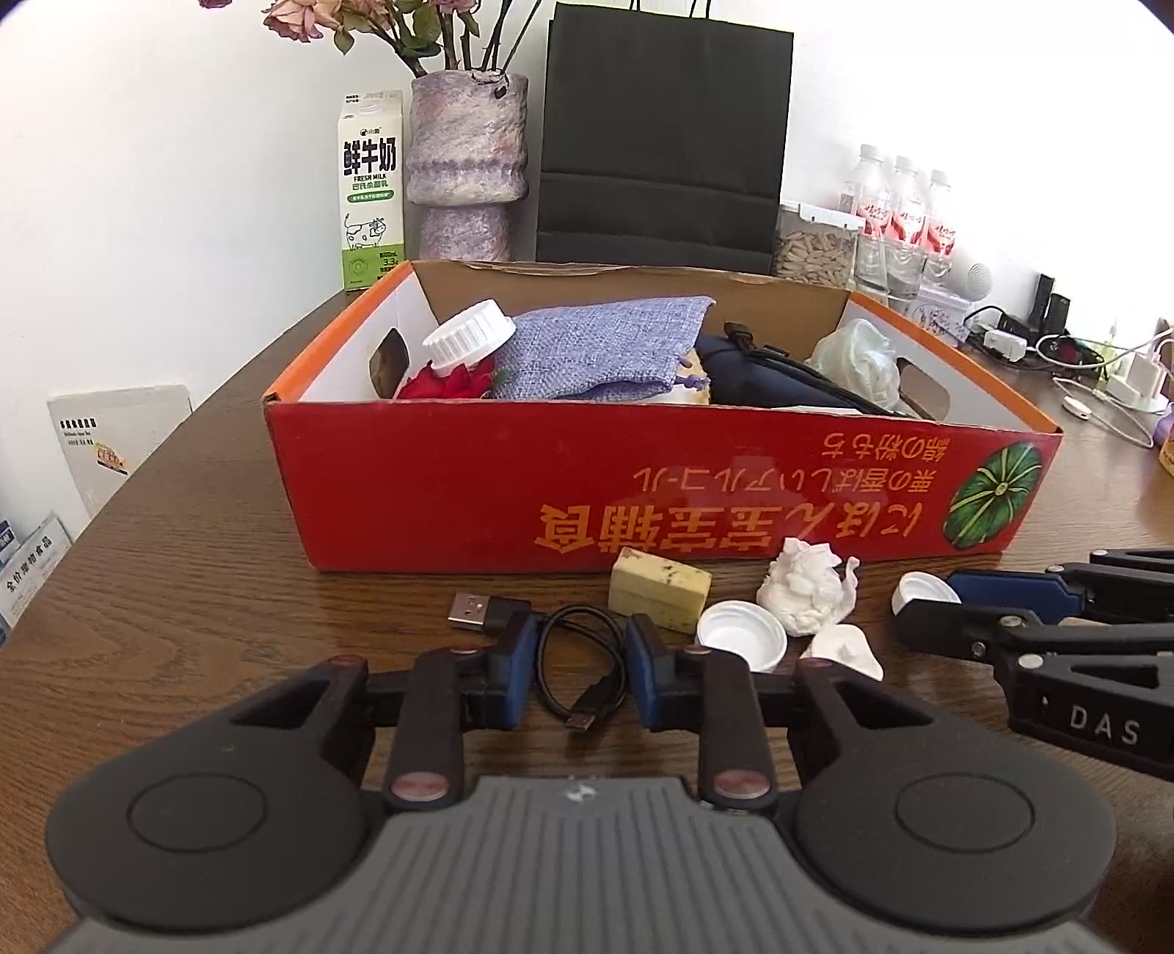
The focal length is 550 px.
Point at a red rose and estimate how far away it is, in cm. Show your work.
Location: (467, 382)
Edges: (402, 387), (492, 375)
Size in pixels = √((492 - 402)² + (387 - 375)²) = 91 px
Real size ≈ 3.9 cm
Depth = focal length · real size / size in pixels = 550 · 3.9 / 91 = 23.6 cm
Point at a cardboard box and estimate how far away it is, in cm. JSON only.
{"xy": [389, 485], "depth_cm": 16.6}
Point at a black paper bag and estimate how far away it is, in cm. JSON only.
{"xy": [666, 114], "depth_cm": 45.6}
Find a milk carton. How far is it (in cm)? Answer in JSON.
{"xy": [373, 117], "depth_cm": 45.2}
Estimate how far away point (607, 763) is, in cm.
13.8
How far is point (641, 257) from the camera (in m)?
0.54
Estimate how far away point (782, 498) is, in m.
0.18
